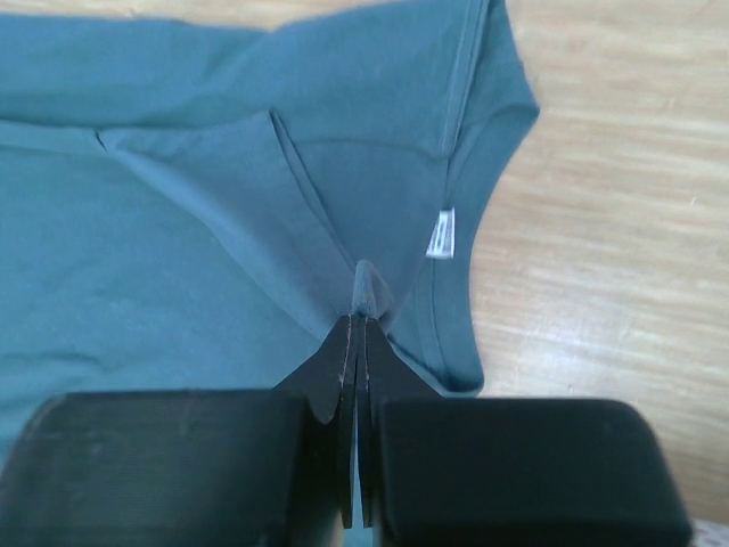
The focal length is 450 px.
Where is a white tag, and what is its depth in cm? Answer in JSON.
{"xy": [441, 247], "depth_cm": 25.8}
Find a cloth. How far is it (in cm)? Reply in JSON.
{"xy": [209, 182], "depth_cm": 28.7}
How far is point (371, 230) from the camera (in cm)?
26.8
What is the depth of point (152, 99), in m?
0.297
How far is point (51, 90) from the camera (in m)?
0.315
